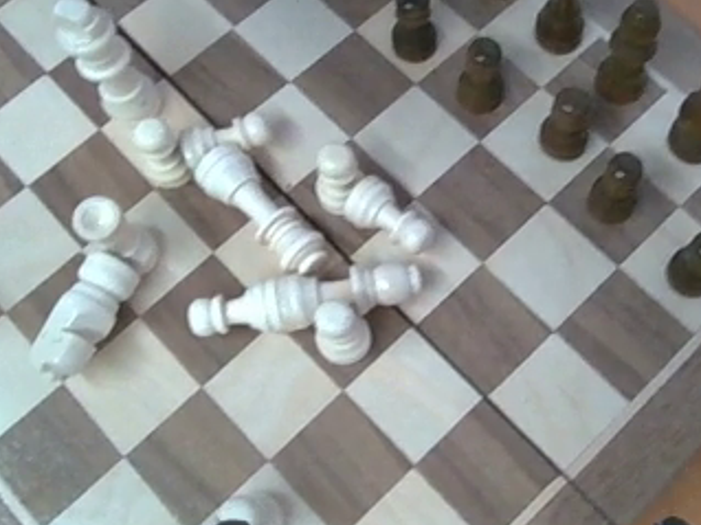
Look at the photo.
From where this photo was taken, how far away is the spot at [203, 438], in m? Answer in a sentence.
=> The range from the camera to the spot at [203, 438] is 0.259 meters.
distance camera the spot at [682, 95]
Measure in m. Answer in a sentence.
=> In camera coordinates, the spot at [682, 95] has a depth of 0.281 meters.
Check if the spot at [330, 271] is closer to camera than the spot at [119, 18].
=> Yes.
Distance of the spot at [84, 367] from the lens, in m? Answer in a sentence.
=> The photo places the spot at [84, 367] at a depth of 0.270 meters.
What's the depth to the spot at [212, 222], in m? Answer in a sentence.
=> From the lens, the spot at [212, 222] is about 0.281 meters away.
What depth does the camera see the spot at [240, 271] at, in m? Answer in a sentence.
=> Looking through the camera, the spot at [240, 271] is about 0.275 meters away.
